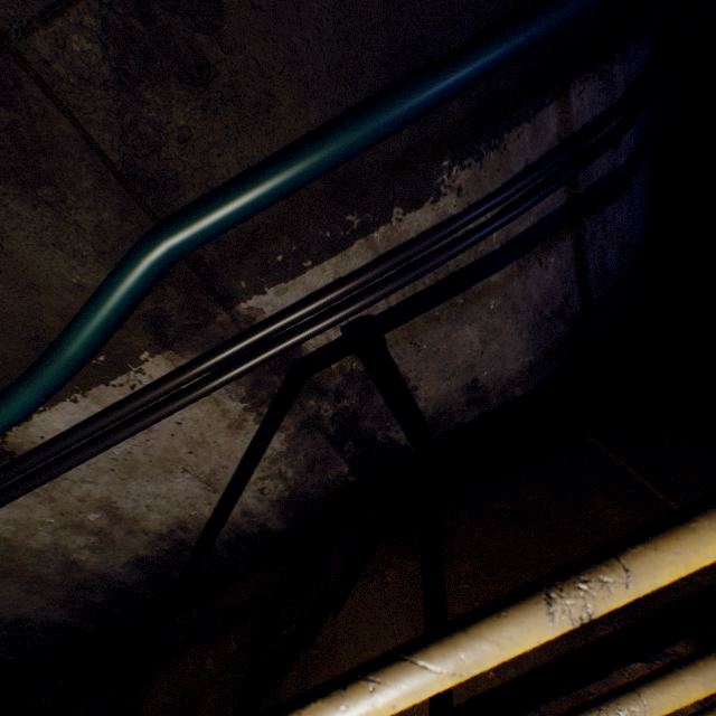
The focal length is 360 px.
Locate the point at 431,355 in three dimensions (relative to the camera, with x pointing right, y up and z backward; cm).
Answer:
(38, 1, -188)

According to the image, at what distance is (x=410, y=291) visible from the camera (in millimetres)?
1673

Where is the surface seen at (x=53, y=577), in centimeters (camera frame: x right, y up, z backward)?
(-182, -131, -213)

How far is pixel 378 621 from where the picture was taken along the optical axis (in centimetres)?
155

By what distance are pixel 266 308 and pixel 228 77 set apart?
2.63ft

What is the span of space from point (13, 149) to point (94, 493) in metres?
1.61

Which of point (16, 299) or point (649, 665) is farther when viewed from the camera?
point (16, 299)

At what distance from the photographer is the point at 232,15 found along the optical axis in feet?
3.48

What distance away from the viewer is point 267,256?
1465mm

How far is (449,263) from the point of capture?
1.64 metres

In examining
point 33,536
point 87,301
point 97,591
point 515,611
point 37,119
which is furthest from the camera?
point 97,591

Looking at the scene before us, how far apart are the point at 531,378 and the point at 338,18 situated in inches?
74.2

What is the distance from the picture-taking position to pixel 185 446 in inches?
73.2

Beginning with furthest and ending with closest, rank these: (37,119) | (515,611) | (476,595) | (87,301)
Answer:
(476,595), (87,301), (37,119), (515,611)

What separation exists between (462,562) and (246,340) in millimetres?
1359

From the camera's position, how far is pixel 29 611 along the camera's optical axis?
7.33ft

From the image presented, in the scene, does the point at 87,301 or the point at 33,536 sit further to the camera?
the point at 33,536

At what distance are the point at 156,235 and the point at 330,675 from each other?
199 centimetres

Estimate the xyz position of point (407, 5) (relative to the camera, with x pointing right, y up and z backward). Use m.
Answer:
(0.16, 1.13, -1.14)

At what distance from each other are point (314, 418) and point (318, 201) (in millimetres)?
1084

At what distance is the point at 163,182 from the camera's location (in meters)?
1.25

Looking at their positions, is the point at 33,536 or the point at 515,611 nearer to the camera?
the point at 515,611

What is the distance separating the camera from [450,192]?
4.88 ft
